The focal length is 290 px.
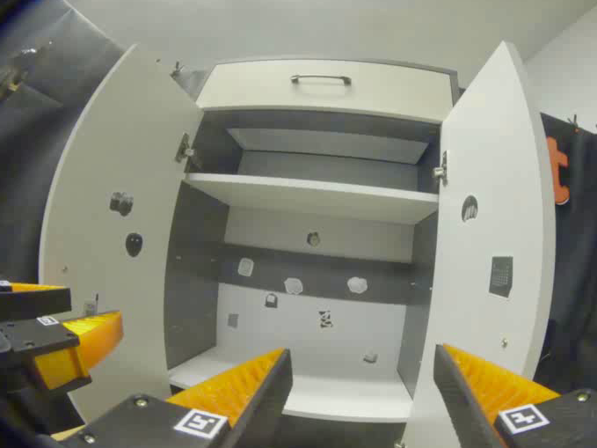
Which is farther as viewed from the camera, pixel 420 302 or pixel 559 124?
pixel 559 124

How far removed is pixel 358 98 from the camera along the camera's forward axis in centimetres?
45.0

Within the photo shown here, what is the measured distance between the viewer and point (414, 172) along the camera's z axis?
2.266 ft

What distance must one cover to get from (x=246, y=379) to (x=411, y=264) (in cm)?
61.8

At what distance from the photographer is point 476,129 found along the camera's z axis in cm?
27.9

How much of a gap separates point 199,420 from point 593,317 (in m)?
1.081

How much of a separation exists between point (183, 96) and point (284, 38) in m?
1.625

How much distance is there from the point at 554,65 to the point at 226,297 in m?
2.266

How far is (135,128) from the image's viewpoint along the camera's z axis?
0.337m

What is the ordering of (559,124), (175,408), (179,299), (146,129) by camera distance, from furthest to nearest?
1. (559,124)
2. (179,299)
3. (146,129)
4. (175,408)

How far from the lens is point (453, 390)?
3.62 inches

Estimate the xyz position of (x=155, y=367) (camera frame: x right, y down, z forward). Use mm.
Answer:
(-273, 275, 396)

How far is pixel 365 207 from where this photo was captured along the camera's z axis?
0.544 meters

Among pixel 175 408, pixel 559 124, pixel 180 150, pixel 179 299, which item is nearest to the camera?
pixel 175 408

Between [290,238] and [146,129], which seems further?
[290,238]

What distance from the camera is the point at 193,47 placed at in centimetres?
160.3

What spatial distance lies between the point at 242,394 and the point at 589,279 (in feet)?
3.377

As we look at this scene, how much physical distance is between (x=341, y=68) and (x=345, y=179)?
1.089 feet

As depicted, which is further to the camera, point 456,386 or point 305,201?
point 305,201

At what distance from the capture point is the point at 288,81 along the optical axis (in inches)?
18.88

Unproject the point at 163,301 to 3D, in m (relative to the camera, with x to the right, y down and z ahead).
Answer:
(-0.250, 0.149, 0.450)

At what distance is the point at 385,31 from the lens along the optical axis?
137.1 centimetres

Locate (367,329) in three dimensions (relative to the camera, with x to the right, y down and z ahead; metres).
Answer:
(0.160, 0.296, 0.635)
